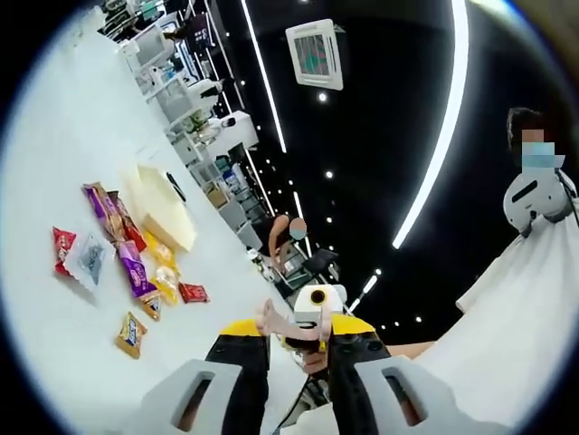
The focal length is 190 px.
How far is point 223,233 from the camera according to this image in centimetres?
100.5

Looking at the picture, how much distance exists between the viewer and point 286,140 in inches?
168.29

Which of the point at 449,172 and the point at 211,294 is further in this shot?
the point at 449,172

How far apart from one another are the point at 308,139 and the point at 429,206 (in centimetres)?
258.0

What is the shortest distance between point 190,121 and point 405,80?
275.0 cm

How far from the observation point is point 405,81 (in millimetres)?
1301

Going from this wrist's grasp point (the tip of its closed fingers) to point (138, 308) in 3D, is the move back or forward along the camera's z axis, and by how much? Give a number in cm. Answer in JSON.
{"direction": "forward", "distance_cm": 2.0}

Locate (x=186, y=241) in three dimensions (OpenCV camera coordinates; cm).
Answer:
(-22.3, 3.2, 35.6)

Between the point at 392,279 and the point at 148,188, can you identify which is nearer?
the point at 148,188

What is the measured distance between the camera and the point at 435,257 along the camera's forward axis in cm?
234.4

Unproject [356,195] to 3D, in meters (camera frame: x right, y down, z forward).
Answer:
(1.170, -0.565, 3.361)

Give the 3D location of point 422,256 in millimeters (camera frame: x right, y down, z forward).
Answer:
(2126, 509, 2617)

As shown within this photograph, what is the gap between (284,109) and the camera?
3511 mm

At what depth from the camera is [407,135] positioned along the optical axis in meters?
1.790

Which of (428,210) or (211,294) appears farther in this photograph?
(428,210)

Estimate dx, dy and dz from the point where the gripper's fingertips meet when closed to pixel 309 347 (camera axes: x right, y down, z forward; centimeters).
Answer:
(2.8, 13.3, 12.3)

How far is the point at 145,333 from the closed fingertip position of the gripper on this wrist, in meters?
0.159

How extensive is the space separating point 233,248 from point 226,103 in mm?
5626

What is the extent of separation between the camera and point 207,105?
5.898 feet

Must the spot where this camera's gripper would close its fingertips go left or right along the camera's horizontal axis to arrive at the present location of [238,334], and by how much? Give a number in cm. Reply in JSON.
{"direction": "left", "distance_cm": 2.5}

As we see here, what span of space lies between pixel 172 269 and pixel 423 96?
2.281m

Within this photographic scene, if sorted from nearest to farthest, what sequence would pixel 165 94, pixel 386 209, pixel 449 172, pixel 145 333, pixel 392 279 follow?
pixel 145 333 < pixel 165 94 < pixel 449 172 < pixel 386 209 < pixel 392 279

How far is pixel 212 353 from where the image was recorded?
6.3 cm

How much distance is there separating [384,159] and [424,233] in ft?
4.058

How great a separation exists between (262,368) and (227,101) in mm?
6365

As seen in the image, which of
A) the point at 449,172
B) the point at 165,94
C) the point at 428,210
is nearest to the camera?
the point at 165,94

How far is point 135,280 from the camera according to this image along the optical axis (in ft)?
0.488
